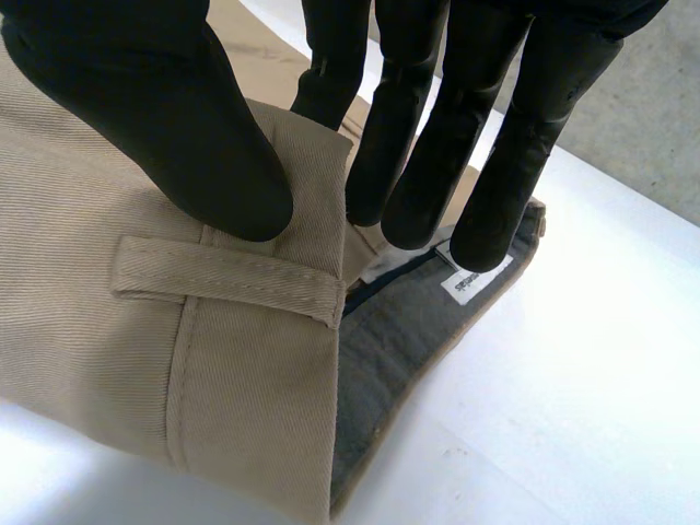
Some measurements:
Along the viewing direction, how far away is pixel (54, 469)? Answer in centimeters. Reply in plain English. Looking through the camera, pixel (54, 469) is about 13.2 cm away.
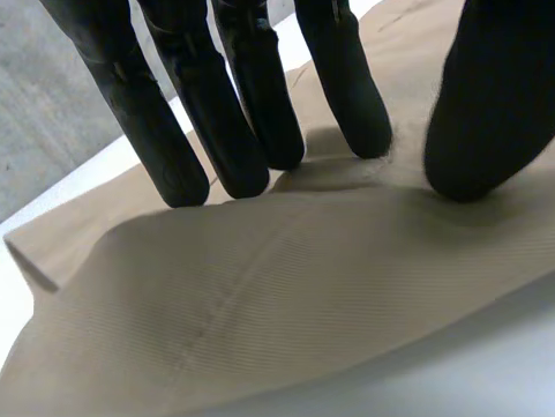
Along the viewing direction, how far away is pixel (0, 20)? Answer in centimeters. Reply in plain English. Looking through the camera, pixel (0, 20) is about 45.1 cm away.
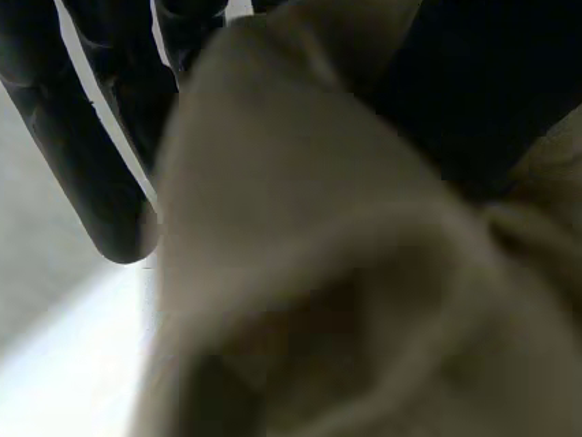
Along the viewing direction, how far away is pixel (74, 303)? Answer in centimeters. Reply in plain English. Looking through the camera, pixel (74, 303) is about 59.0 cm away.
